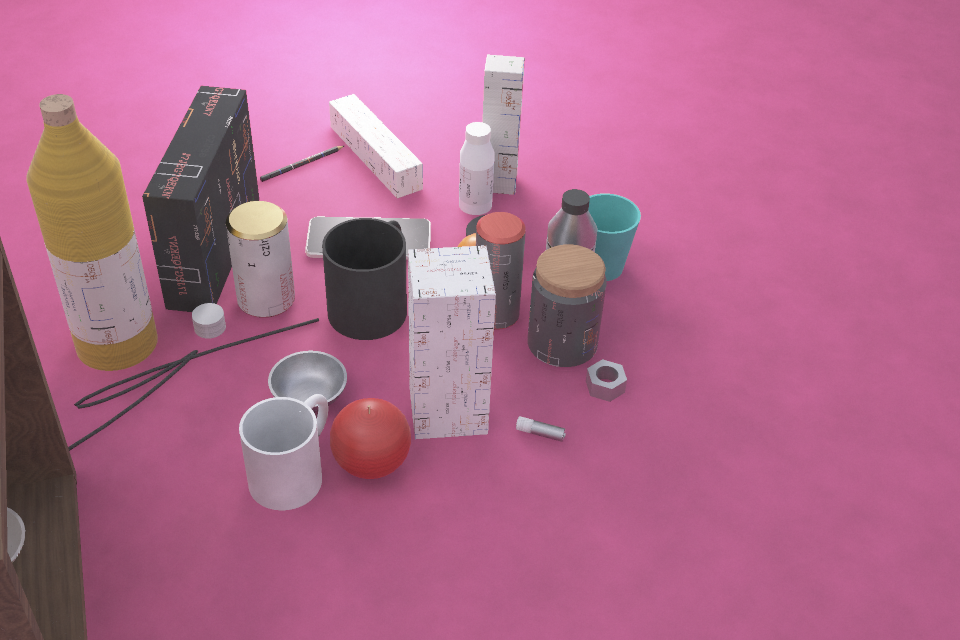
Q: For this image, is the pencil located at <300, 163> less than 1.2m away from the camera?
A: No
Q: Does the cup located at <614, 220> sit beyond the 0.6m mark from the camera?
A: Yes
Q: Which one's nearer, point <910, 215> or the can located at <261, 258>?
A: The can located at <261, 258>
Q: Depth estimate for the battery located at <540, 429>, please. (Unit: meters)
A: 1.22m
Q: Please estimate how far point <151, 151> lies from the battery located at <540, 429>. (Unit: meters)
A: 0.69m
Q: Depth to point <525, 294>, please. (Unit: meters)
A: 1.38m
